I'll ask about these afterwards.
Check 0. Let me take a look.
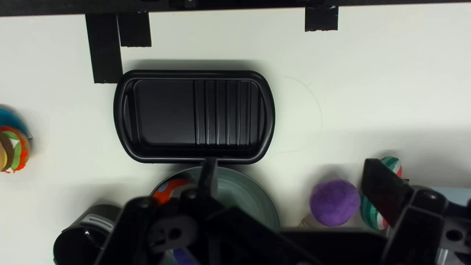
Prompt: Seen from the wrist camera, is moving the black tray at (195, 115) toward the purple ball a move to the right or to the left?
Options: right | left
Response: right

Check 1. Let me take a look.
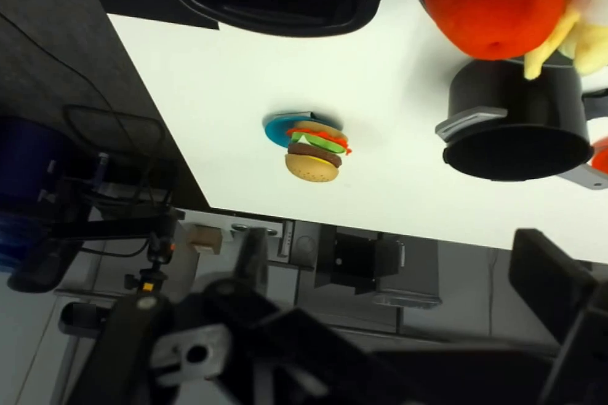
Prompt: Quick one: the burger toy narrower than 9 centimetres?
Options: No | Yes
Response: Yes

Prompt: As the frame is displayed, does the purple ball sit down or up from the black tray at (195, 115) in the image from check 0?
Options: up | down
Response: down

